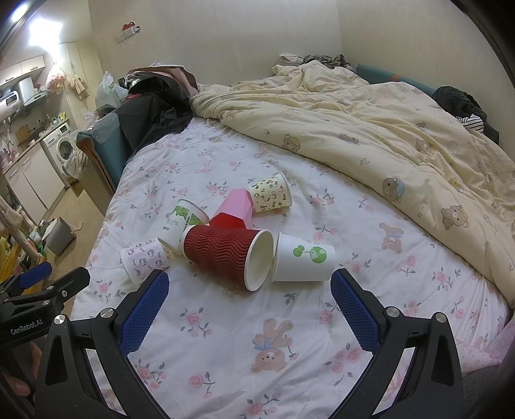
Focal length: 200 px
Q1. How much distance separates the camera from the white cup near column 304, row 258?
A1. 24.3cm.

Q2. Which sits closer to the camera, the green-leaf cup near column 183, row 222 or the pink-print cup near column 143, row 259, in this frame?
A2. The pink-print cup.

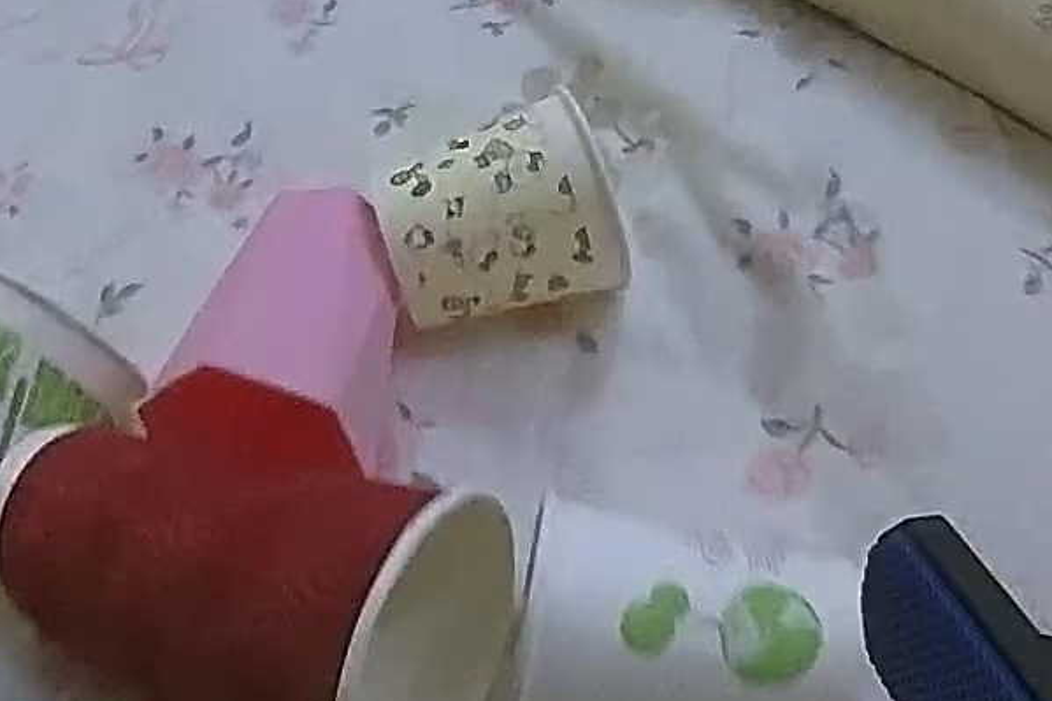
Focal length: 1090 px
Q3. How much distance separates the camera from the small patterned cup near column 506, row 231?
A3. 33.0cm.

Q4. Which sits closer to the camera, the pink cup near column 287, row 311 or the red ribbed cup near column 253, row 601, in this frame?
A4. The red ribbed cup.

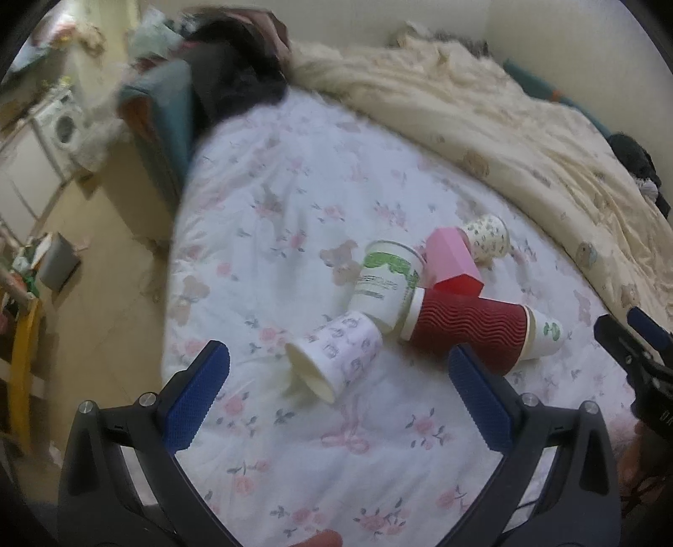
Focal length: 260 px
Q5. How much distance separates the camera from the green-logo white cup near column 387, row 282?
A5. 25.0cm.

